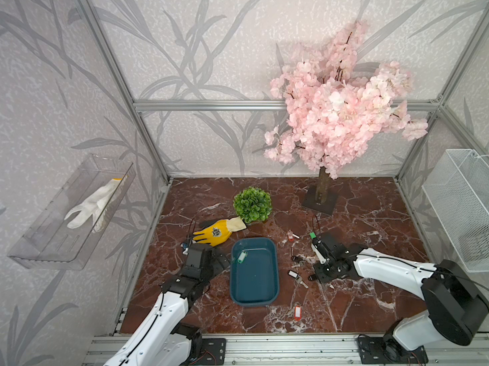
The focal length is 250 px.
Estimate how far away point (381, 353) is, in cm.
74.3
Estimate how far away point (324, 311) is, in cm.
82.9
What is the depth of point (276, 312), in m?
0.829
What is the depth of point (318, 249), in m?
0.740
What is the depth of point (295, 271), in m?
0.918
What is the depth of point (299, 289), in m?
0.876
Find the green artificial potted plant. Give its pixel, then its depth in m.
(253, 204), 0.953 m
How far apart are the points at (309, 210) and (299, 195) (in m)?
0.102
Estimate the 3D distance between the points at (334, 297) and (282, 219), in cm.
37.1
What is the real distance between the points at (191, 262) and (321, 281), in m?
0.408
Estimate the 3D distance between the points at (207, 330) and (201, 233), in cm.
36.0
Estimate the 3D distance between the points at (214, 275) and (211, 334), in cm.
20.1
